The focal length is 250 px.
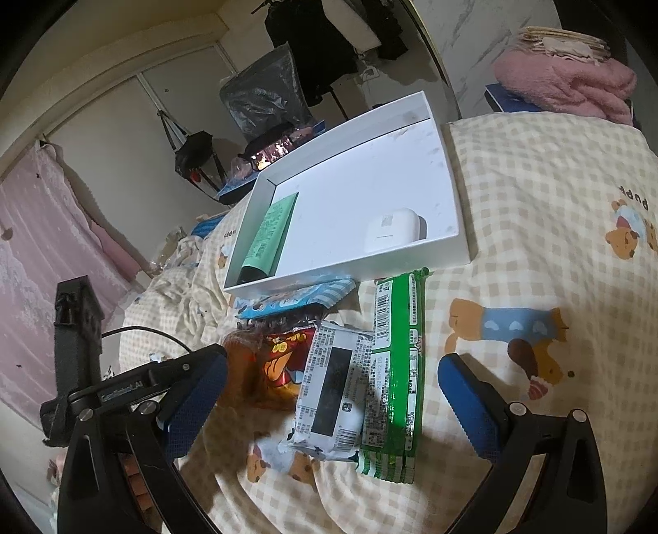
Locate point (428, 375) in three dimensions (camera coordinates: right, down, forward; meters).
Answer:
(0.051, 0.050, 0.121)

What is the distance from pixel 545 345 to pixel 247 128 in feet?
4.496

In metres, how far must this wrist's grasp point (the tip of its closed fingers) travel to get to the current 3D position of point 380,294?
0.053

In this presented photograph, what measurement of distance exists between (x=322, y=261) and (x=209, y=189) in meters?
1.519

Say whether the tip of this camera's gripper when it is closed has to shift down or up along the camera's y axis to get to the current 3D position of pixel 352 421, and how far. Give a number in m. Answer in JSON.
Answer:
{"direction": "down", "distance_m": 0.049}

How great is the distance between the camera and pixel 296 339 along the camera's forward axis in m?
0.182

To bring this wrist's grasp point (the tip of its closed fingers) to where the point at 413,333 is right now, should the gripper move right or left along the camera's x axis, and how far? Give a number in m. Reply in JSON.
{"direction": "right", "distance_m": 0.044}

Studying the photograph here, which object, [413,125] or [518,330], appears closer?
[518,330]

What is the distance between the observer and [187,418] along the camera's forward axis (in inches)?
2.79

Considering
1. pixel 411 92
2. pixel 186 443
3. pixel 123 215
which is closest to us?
pixel 186 443

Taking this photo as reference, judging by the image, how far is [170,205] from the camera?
1.289 m

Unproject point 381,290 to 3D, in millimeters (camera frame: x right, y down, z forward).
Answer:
(32, 6, 163)

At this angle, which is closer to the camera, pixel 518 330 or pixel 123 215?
pixel 518 330

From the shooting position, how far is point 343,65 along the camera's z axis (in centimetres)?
116.2

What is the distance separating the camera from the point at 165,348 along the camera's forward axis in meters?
0.415

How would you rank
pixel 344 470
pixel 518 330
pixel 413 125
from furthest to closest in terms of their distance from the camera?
pixel 413 125 > pixel 344 470 > pixel 518 330

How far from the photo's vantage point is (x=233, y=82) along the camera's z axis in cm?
91.3

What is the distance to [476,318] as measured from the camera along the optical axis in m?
0.119

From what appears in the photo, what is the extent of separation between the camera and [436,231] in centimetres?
17.5

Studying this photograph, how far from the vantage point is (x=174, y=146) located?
1.211 metres

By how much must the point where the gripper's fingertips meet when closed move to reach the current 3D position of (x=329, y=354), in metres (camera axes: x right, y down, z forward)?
(-0.003, 0.011, 0.031)

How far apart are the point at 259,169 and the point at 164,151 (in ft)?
3.144

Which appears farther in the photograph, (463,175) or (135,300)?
(135,300)

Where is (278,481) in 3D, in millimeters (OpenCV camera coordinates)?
(-38, 142, 136)

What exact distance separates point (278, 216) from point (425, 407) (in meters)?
0.267

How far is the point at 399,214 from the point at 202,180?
157.9 centimetres

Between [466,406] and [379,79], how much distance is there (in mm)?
1823
